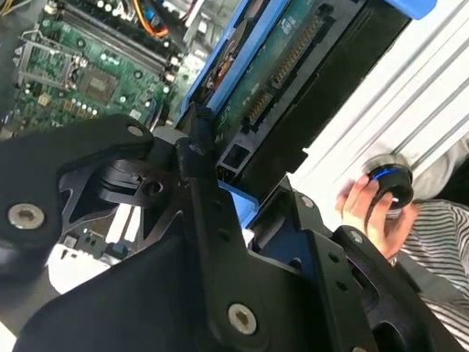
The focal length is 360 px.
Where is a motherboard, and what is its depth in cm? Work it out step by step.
Position in the image: (90, 80)
Endpoints: (21, 41), (169, 122)
Size in the image = √((169 - 21)² + (122 - 41)²) = 169 px
True size ≈ 19.3 cm
Distance = focal length · true size / size in the image = 360 · 19.3 / 169 = 41.1 cm
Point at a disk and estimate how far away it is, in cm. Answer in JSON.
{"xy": [302, 63], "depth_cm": 10.8}
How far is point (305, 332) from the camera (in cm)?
7.5
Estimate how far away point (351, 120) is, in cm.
48.2
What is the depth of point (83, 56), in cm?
43.4
